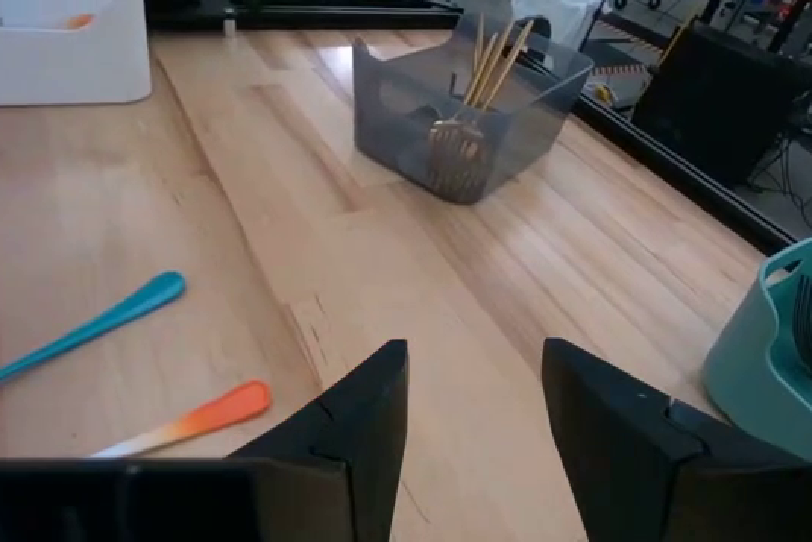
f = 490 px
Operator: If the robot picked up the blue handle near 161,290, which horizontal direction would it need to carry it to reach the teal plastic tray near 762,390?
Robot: right
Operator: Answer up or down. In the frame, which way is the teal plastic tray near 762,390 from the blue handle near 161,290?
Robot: down
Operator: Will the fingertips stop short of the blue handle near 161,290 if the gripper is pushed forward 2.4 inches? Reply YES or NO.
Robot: YES
